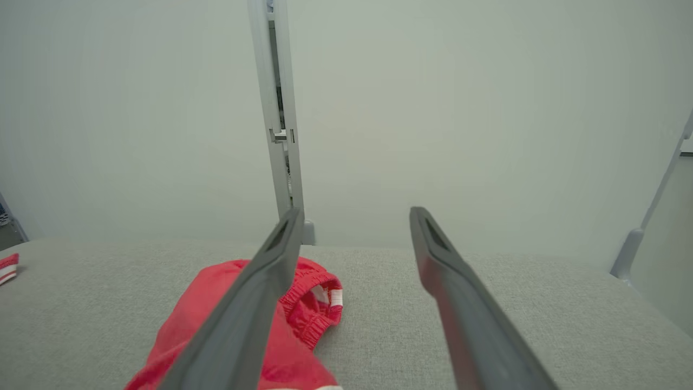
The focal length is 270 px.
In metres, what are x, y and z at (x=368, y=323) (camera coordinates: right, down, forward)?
(0.024, 0.137, 0.284)

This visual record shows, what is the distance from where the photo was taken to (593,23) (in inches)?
20.47

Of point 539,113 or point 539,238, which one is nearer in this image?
point 539,113

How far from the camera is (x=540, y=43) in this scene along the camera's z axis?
54.4 cm

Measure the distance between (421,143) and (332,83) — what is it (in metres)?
0.252

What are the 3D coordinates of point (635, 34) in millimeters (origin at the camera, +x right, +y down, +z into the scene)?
(591, -326, 517)

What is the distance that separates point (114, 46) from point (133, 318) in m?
0.680

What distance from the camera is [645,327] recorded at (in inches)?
10.83

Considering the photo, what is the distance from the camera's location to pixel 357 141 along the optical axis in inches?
25.98

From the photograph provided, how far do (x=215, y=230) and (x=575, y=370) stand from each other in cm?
82.5

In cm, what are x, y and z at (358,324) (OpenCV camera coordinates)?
(1.3, 13.8, 28.2)

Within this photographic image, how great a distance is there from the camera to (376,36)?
0.571 metres

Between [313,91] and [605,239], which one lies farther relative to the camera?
[605,239]

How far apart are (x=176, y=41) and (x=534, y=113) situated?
0.835 m

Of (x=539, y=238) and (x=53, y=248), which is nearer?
(x=53, y=248)

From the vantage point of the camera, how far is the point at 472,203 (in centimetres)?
69.0

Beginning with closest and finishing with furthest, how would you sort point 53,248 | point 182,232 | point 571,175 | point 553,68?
point 53,248, point 553,68, point 571,175, point 182,232

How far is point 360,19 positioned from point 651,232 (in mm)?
885

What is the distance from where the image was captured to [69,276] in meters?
0.361

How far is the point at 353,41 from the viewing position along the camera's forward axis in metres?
0.580

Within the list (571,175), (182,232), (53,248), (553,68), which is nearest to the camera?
(53,248)

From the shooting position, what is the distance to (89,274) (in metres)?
0.363

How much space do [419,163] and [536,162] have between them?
10.81 inches
